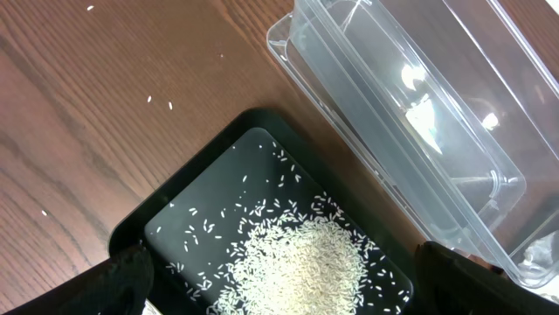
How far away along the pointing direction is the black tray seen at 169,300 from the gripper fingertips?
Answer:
Estimated 107 mm.
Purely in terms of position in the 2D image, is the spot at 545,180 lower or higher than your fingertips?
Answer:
In the 2D image, the spot at 545,180 appears higher than the fingertips.
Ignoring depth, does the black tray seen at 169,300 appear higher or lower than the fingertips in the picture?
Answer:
The black tray seen at 169,300 is lower in the picture.
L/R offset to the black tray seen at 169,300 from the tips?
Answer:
Best guess: 104 mm to the left.
